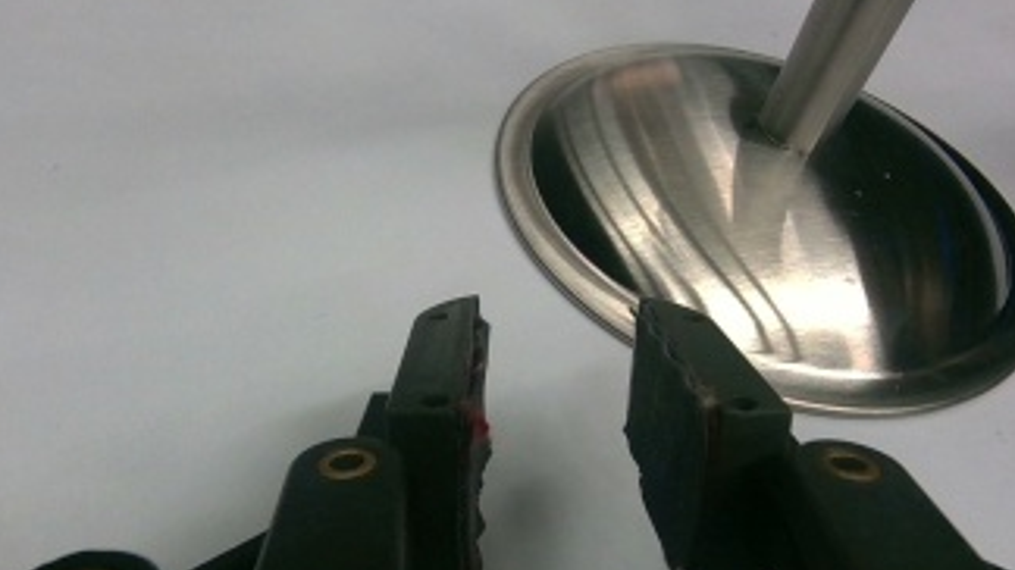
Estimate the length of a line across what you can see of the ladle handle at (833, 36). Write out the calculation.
Physical size ≈ 1.8 cm
Endpoints: (806, 21), (876, 62)
Size in the image = √((876 − 806)² + (62 − 21)²) = 81 px
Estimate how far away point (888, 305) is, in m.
0.159
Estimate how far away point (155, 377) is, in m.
0.131
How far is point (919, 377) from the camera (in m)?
0.149
